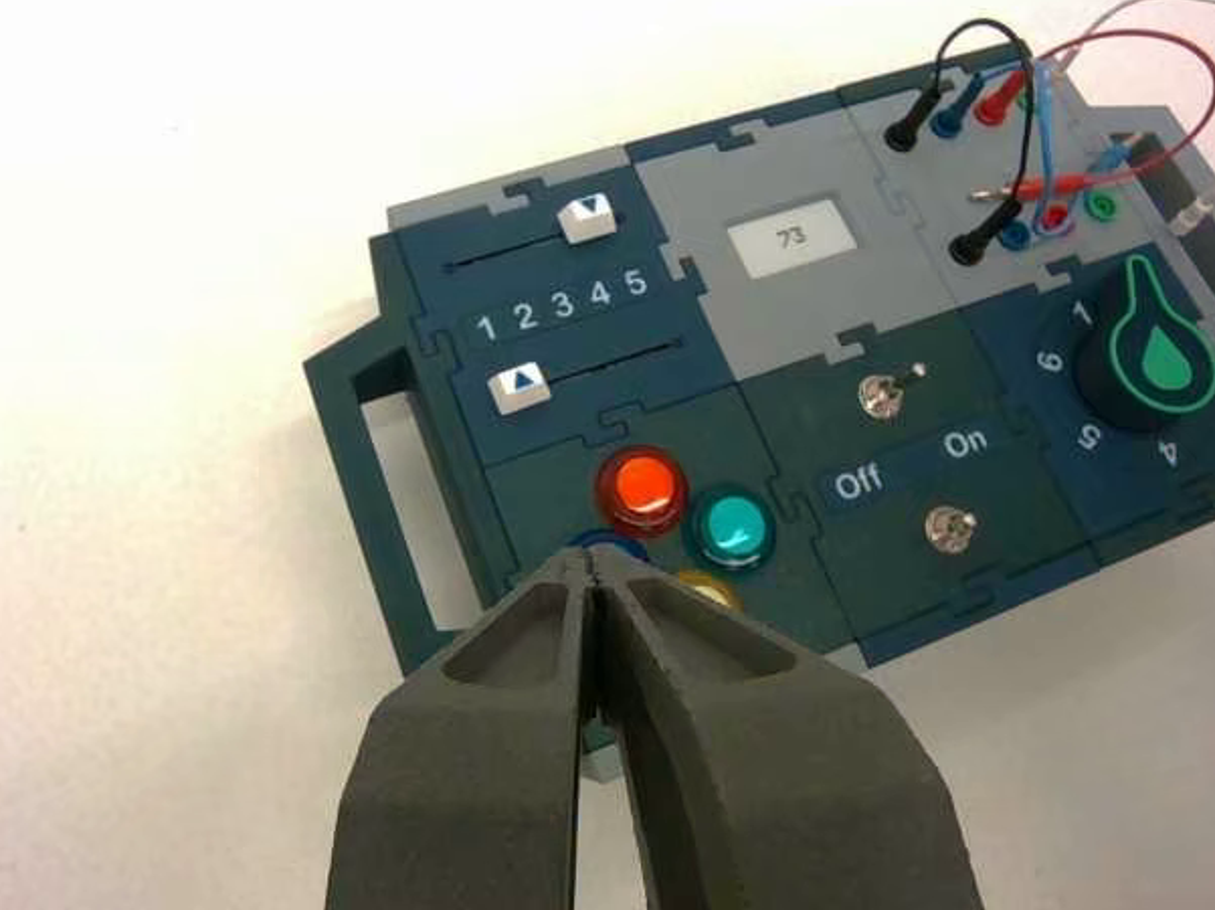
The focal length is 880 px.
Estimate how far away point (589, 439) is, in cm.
31.0
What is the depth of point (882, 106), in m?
0.370
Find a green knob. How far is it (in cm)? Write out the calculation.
Location: (1143, 360)
Opposite edges: (1097, 300), (1180, 415)
Apparent size = sqrt((1180 - 1097)**2 + (415 - 300)**2) = 142 px
True size ~ 5.4 cm
Depth = focal length * true size / apparent size = 880 * 5.4 / 142 = 33.5 cm
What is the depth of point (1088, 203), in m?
0.362
